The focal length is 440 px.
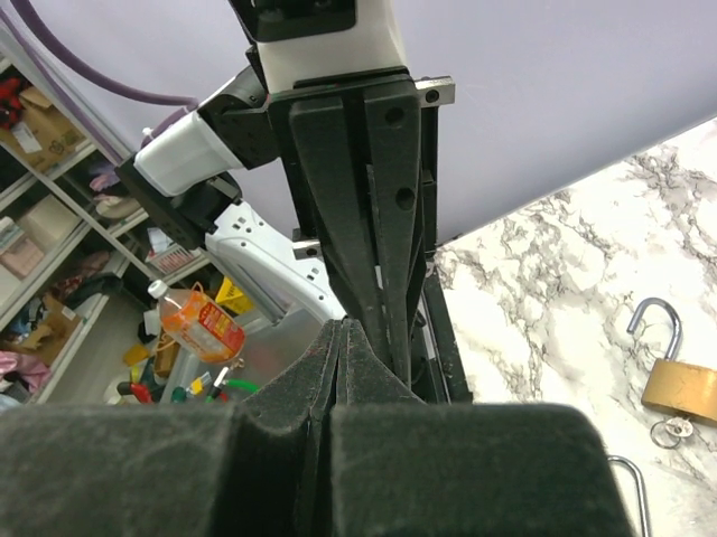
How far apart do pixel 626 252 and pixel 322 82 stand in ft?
1.742

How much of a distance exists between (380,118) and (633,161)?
65.9 centimetres

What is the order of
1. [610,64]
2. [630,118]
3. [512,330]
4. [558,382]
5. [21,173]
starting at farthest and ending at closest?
[21,173], [630,118], [610,64], [512,330], [558,382]

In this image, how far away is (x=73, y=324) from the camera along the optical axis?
2.120m

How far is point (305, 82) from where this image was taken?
6.78 inches

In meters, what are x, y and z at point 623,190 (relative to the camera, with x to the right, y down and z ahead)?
(0.383, -0.117, 0.638)

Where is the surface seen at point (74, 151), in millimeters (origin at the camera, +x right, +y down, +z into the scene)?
(-1373, -571, 2080)

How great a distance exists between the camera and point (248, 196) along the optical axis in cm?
75.1

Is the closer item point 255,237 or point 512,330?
point 255,237

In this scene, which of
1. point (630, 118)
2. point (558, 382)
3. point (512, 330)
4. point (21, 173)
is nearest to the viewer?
point (558, 382)

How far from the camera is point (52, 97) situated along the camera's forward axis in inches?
23.55

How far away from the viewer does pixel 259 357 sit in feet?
2.710

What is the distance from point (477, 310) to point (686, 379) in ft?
0.863

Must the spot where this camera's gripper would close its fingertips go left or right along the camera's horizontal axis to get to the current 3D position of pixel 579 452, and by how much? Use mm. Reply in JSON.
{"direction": "right", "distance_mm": 22}

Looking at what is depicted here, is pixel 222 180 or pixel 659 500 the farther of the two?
pixel 222 180

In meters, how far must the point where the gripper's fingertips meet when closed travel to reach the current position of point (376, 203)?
0.057

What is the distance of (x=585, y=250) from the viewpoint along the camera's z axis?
59.9cm

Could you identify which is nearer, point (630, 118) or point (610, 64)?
point (610, 64)

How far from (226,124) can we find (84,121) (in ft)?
1.475

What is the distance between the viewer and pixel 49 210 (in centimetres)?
227.3

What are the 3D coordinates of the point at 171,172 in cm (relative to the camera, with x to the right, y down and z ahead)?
(-18.2, -9.4, 42.1)

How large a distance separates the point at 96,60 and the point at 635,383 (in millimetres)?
778

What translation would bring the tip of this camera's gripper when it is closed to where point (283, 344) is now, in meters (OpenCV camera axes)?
(-0.138, 0.116, 0.668)

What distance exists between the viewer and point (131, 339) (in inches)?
104.06

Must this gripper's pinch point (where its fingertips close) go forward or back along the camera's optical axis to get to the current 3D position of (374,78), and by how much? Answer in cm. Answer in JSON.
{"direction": "forward", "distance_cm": 1.9}

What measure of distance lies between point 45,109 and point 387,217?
2.347m

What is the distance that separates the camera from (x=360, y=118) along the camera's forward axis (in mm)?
170
